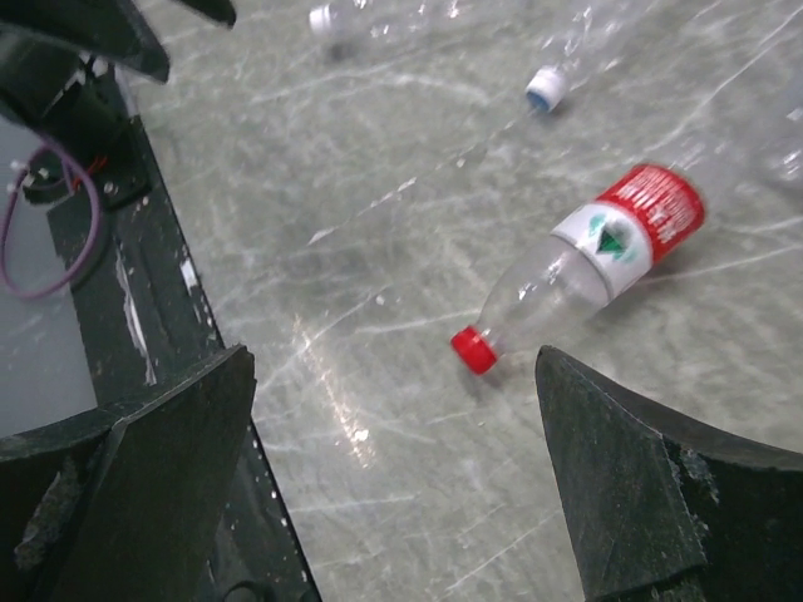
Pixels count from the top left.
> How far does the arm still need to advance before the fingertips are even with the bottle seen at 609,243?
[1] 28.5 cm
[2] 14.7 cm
2
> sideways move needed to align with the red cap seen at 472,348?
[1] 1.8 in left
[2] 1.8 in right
2
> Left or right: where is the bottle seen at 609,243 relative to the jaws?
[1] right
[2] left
1
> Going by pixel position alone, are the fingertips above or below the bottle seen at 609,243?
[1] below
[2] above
1
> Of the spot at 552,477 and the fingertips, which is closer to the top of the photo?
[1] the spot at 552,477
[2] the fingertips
2
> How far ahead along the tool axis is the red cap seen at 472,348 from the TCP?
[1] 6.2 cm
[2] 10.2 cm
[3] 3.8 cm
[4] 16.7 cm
2
